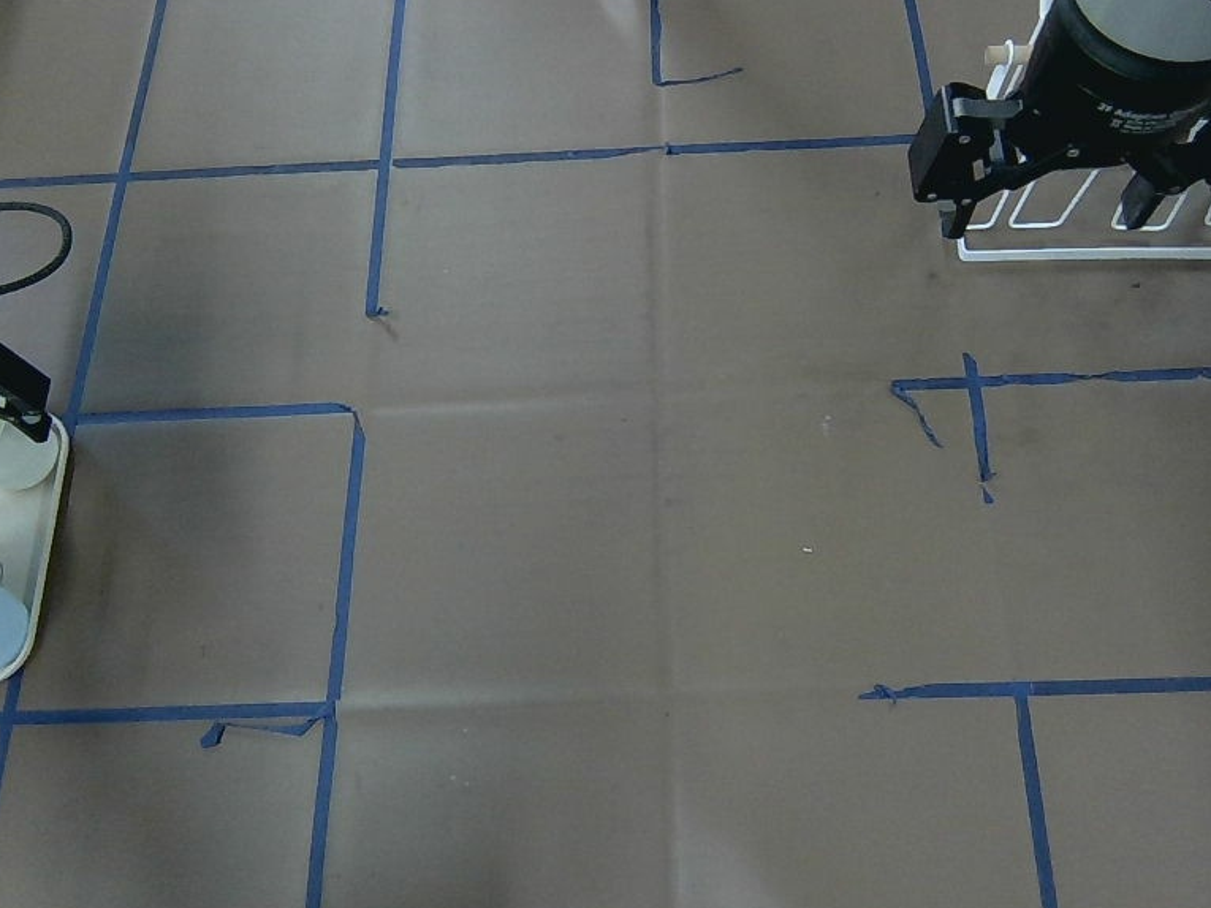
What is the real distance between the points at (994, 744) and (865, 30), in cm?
64.3
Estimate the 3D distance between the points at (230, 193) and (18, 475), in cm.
30.3
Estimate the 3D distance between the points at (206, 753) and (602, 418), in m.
0.38
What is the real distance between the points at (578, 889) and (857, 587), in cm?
28.6
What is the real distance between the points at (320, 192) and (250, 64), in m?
0.17
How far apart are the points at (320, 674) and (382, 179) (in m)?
0.44
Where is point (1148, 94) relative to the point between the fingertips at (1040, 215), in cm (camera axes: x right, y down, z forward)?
-1.6, -1.8, -15.7
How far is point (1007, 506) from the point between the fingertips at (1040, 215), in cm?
31.4
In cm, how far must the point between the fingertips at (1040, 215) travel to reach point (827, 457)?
31.5
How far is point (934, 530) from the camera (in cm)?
82.7
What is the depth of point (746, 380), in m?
0.89
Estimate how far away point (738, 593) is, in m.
0.81
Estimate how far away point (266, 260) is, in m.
0.96
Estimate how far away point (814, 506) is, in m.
0.84
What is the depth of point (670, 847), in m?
0.74
